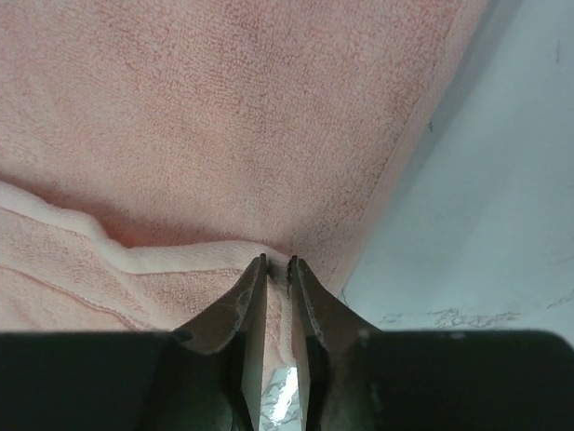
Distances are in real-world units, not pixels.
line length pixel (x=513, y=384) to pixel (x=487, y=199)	12.4 cm
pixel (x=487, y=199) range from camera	13.9 cm
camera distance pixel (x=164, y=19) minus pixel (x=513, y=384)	9.2 cm
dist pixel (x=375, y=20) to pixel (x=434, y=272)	10.2 cm
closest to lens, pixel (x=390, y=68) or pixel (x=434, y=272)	pixel (x=390, y=68)
